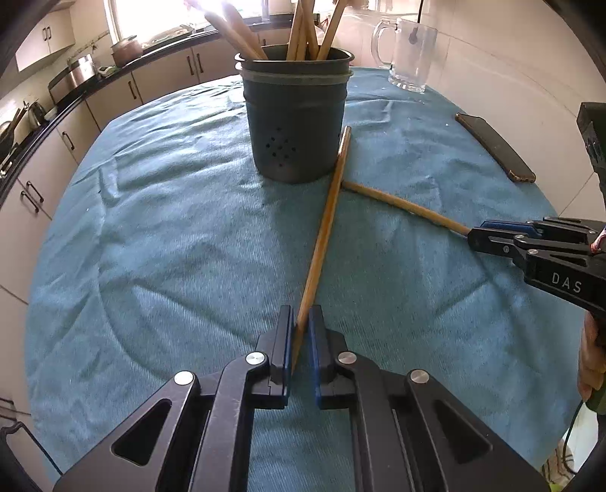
**Camera distance of the spot at pixel 329,373 in millimeters? Answer in JSON.**
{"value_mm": 73}

**Camera distance of the spot at pixel 318,182 in millimeters? Answer in JSON.**
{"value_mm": 187}

**Camera distance of the spot at pixel 270,93 in millimeters? Answer in JSON.**
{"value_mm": 118}

**Camera distance of the spot at pixel 218,63 in millimeters? Answer in JSON.**
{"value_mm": 915}

**Camera distance of the spot at pixel 430,119 in millimeters? Answer in JSON.**
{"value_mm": 268}

**Camera distance of the spot at pixel 177,340 in millimeters? Answer in JSON.**
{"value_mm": 121}

